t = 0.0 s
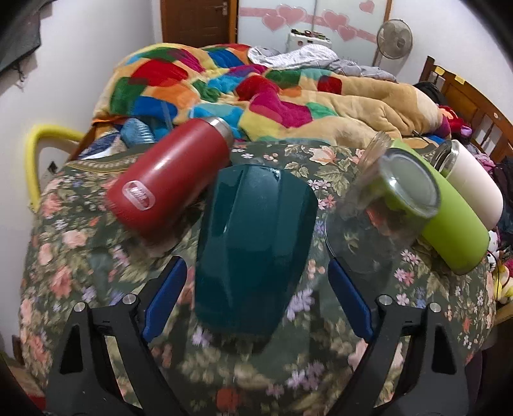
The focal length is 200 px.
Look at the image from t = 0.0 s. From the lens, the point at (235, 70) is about 57 cm away.
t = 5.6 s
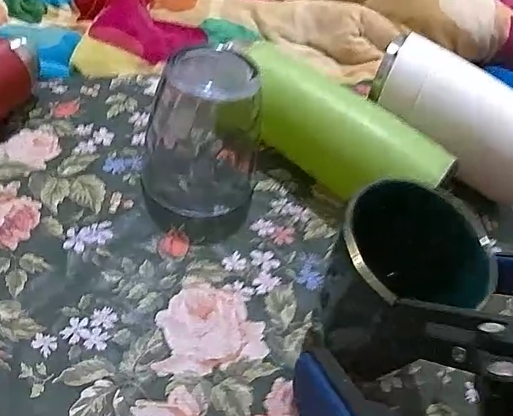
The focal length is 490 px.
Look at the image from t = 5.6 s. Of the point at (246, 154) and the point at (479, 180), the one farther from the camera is the point at (479, 180).
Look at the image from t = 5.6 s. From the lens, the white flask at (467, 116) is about 32 cm away.
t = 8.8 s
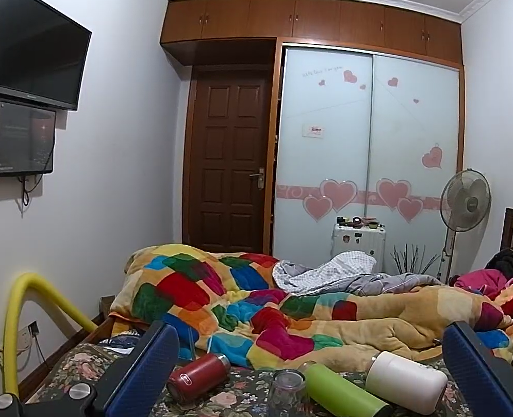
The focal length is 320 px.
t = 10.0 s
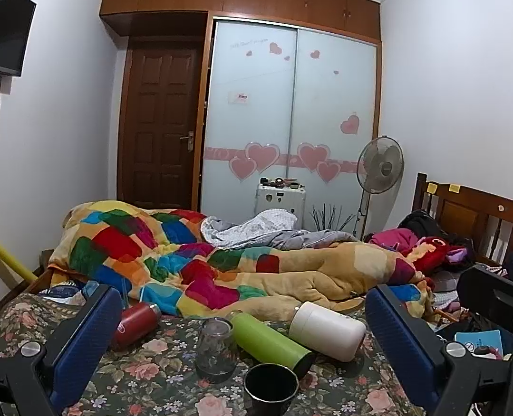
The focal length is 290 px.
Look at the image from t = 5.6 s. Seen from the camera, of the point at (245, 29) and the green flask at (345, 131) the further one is the point at (245, 29).
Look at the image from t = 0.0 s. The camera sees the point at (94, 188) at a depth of 28 cm.
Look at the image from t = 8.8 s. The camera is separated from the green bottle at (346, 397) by 41 cm.
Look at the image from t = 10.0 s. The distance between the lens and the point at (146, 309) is 50 cm.
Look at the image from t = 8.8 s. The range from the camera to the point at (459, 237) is 210 cm.
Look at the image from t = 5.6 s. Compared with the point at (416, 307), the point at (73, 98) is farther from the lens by 19 cm.
